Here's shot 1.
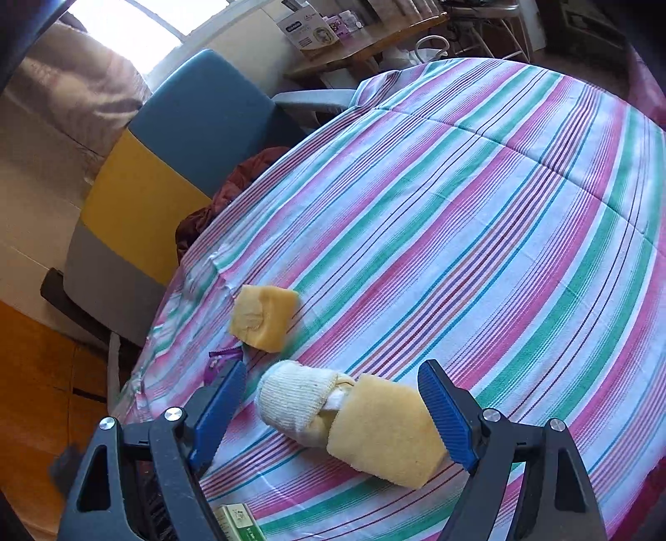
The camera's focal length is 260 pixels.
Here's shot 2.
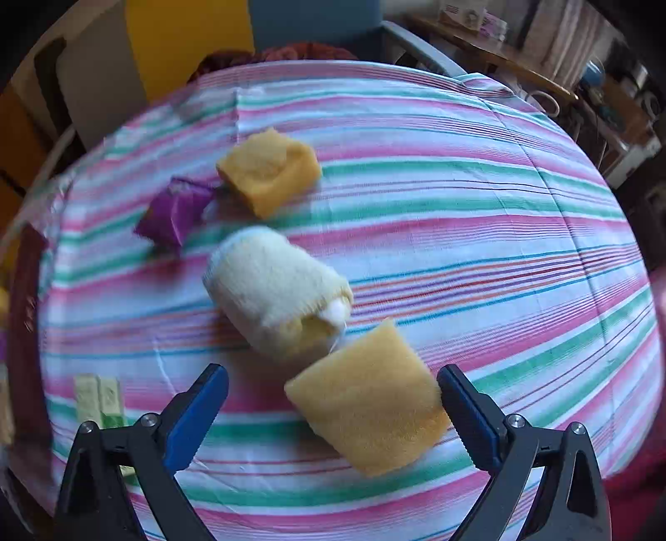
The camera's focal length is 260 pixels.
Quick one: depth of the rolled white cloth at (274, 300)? around 4.5 in
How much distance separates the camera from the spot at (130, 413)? around 5.0 in
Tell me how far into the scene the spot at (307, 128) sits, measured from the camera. around 8.3 in
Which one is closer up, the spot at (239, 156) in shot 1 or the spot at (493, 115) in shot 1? the spot at (493, 115) in shot 1
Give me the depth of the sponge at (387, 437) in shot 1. around 4.7 in
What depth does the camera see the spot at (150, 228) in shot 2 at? around 5.9 in
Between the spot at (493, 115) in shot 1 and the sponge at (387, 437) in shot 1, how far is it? around 13.1 in
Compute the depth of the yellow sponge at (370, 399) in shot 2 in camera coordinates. around 4.1 in
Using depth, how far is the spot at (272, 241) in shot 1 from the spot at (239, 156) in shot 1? around 23.3 in
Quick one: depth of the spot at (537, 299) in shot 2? around 6.1 in
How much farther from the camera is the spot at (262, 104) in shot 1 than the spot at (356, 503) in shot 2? 20.7 in
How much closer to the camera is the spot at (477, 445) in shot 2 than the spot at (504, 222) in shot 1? 3.8 in
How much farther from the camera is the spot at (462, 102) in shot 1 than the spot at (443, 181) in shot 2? 1.6 in
